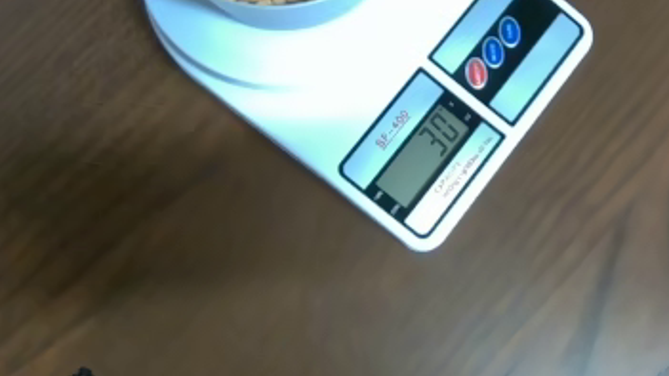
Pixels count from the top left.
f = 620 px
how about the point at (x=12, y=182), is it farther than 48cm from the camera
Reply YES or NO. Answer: NO
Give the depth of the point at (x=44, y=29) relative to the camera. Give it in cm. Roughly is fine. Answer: 35cm
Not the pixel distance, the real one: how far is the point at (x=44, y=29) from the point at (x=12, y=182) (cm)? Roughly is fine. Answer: 8cm
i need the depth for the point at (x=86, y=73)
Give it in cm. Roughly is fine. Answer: 35cm
